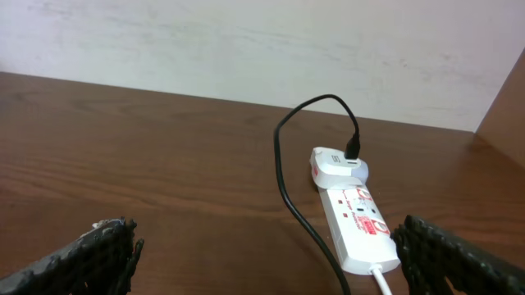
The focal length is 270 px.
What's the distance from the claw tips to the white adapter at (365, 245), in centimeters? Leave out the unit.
21.9
